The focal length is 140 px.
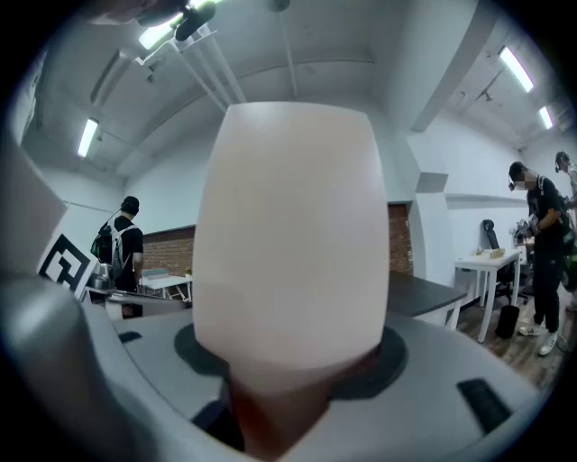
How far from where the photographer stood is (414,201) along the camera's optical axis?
103.3cm

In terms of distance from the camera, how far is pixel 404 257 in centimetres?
112.6

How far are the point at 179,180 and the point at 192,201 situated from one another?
54.2cm

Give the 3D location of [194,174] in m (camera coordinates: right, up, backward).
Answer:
(-1.300, 0.765, -1.563)

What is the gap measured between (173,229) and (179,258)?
432 mm

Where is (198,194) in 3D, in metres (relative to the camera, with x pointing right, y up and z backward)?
(-1.137, 0.453, -1.496)

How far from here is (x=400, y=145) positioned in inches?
40.86

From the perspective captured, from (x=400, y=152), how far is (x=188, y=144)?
9.573 ft

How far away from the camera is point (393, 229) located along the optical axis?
1180 mm

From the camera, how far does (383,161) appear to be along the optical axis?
114.4 cm

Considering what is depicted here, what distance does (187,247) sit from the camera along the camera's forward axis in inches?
62.99

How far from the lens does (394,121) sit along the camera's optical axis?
3.453 ft

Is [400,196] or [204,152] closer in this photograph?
[400,196]

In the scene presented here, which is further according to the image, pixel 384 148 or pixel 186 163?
pixel 186 163

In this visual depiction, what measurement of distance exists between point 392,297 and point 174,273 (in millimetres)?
2497

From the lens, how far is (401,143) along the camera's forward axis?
3.325 feet

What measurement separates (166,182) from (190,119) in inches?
46.21

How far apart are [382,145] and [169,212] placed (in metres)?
2.862

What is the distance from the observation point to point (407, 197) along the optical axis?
1062 mm

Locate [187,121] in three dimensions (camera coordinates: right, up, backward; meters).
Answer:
(-1.772, 1.908, -1.658)
